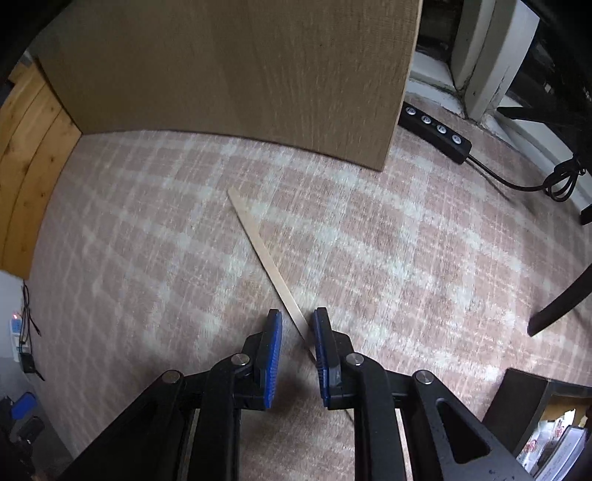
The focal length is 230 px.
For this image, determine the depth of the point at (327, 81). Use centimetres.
That's 9.9 centimetres.
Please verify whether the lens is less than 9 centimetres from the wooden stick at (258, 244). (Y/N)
N
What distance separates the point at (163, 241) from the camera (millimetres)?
I'd estimate 160 millimetres.
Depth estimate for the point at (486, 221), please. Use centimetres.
It's 12.0 centimetres away.
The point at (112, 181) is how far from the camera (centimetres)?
19.8 centimetres from the camera.
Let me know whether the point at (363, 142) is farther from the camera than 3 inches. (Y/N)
Y
